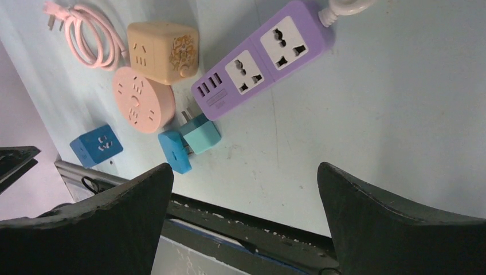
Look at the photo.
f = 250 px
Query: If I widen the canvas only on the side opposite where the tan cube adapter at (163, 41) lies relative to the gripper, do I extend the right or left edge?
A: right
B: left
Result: A
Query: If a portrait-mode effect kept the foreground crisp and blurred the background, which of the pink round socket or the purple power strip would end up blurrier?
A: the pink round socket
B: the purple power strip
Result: A
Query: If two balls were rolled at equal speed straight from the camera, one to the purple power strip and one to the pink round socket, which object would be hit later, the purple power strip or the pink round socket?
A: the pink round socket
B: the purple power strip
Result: A
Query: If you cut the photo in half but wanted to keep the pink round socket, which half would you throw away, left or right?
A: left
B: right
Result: B
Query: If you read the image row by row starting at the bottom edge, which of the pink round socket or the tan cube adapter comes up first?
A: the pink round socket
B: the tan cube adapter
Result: A
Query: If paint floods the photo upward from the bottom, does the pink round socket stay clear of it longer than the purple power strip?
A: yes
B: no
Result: B
